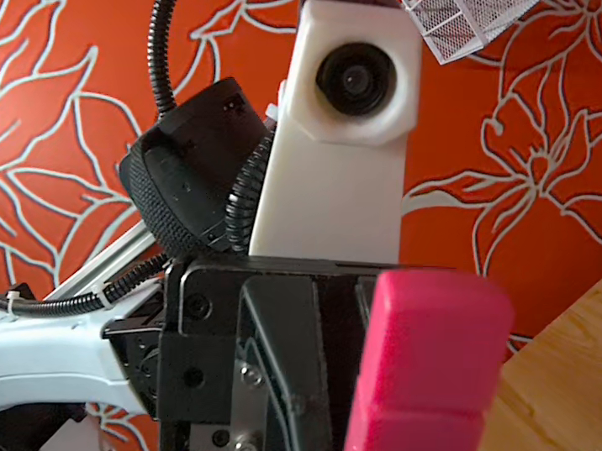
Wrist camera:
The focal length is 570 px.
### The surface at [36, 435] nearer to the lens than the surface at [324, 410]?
no

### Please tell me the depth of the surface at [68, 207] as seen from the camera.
Approximately 28.8 inches.

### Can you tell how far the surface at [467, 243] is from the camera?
Approximately 30.9 inches.

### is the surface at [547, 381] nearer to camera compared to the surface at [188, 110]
no

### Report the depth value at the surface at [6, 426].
Looks like 17.7 inches.

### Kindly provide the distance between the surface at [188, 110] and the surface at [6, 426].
Close to 12.9 inches.

